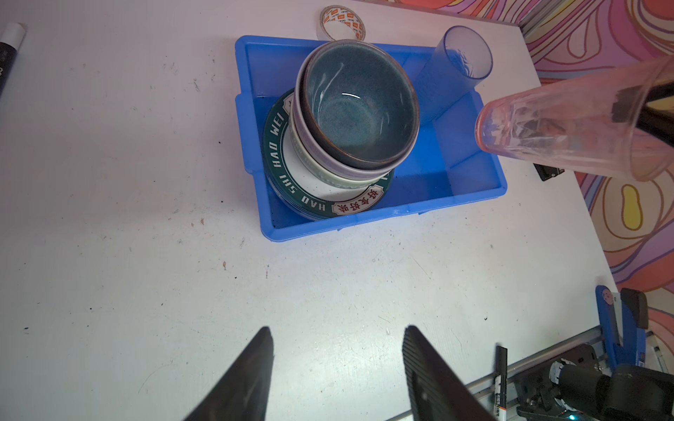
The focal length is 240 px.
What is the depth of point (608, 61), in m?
0.539
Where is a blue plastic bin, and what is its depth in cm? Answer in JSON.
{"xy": [419, 182], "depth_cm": 43.0}
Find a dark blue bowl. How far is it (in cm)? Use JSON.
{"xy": [359, 105], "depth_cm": 32.8}
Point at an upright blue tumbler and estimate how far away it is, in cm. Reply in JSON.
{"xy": [451, 69], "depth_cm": 32.4}
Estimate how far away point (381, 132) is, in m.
0.324
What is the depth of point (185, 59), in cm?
36.8
